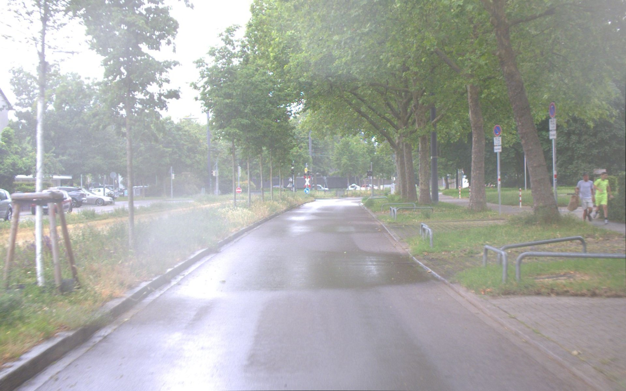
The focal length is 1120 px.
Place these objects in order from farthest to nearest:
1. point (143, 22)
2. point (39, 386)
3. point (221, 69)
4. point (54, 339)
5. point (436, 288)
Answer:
point (221, 69)
point (143, 22)
point (436, 288)
point (54, 339)
point (39, 386)

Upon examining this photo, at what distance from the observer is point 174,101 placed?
20658 millimetres

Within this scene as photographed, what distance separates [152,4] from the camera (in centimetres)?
1973

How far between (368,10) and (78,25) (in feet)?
65.5

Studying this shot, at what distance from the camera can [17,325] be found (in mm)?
10334

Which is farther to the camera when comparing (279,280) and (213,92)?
(213,92)

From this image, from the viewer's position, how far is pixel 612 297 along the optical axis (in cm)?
1368

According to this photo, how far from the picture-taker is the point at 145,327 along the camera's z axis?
11.7 metres

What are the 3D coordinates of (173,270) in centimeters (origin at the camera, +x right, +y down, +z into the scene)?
(-206, 118, 1685)

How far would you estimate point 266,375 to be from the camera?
8.80 meters

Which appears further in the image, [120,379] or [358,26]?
[358,26]

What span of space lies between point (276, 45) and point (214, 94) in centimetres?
1378

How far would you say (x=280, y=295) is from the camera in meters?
15.1

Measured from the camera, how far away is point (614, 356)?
926 centimetres

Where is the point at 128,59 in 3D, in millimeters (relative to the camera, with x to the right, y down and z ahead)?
(-3211, -2315, 19716)

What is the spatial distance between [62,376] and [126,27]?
11214mm

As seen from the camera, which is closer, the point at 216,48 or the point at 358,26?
the point at 358,26

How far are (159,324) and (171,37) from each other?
33.1 feet

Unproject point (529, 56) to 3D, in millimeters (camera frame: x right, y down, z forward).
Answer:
(6554, -4017, 33537)

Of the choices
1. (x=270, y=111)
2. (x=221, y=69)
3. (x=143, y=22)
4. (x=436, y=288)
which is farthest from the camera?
(x=270, y=111)

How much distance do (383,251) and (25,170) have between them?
5431 centimetres

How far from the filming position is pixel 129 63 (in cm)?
1991

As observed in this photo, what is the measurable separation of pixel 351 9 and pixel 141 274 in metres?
14.3
